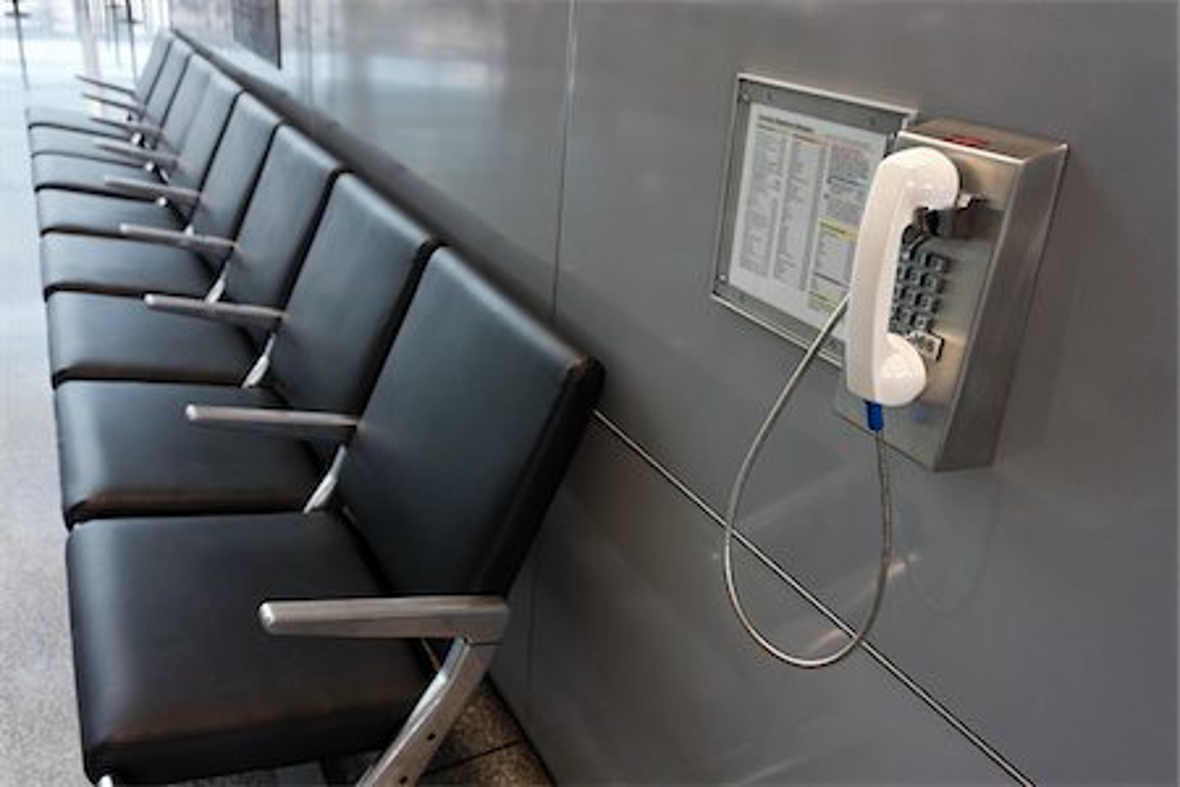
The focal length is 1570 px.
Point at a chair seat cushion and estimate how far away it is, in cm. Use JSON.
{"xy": [171, 455], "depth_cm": 234.8}
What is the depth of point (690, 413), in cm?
181.3
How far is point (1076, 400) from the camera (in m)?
1.321
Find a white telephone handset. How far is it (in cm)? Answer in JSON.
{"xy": [879, 271], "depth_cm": 133.5}
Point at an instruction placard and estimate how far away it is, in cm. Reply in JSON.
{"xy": [798, 203], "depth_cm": 157.2}
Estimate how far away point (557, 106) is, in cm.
205.6
